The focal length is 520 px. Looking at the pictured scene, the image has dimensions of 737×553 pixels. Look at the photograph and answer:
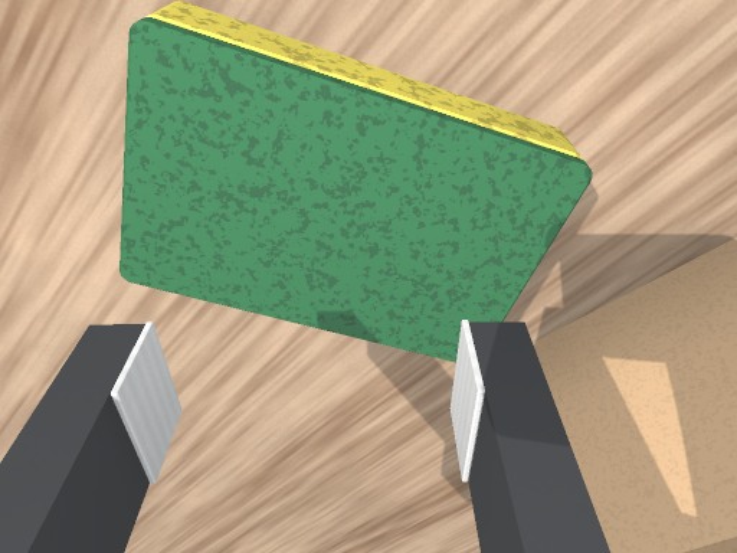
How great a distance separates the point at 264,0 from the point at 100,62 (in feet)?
0.162

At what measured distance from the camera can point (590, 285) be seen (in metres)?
0.184

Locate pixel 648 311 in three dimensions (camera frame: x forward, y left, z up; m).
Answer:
(0.174, -0.094, -0.012)

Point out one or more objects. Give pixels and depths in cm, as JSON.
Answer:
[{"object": "sponge", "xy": [330, 186], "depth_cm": 13.2}]

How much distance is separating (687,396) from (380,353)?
0.104 meters

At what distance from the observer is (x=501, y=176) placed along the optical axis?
0.424ft

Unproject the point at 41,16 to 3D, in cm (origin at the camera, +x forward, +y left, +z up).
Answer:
(13.6, 8.6, 6.8)

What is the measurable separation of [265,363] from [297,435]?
0.047 m

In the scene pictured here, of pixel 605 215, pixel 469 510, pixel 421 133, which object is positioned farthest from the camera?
pixel 469 510

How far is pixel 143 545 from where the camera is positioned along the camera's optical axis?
300 millimetres

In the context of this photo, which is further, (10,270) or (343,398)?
(343,398)

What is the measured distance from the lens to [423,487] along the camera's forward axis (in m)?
0.260

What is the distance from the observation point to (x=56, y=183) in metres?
0.164

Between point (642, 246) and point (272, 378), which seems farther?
point (272, 378)

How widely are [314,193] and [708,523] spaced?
12.5cm

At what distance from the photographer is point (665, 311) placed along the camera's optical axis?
0.170 m

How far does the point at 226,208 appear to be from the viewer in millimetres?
136

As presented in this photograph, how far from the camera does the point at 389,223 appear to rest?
0.452 feet
